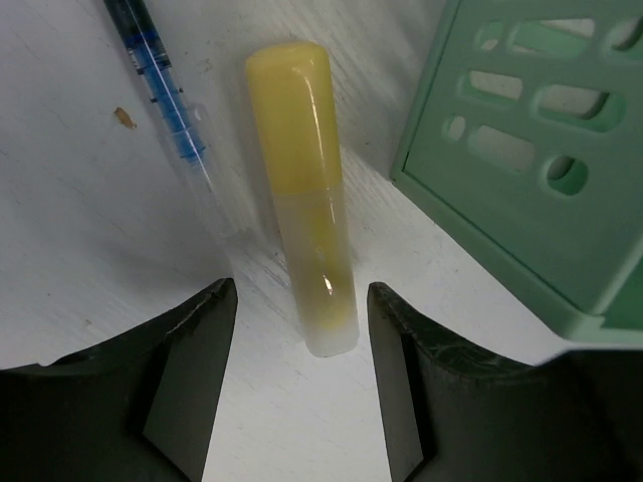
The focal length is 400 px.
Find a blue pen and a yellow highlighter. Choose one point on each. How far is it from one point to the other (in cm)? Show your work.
Blue pen: pixel (162, 85), depth ≈ 11.3 cm
Yellow highlighter: pixel (299, 171), depth ≈ 11.8 cm
Offset across the image ≈ 4.6 cm
Depth offset = 11.8 - 11.3 = 0.5 cm
Straight-line distance = √(offset across the image² + depth offset²) = √(4.6² + 0.5²) = 4.6 cm
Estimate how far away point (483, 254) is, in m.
0.092
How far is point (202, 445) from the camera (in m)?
0.109
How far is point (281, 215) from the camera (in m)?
0.131
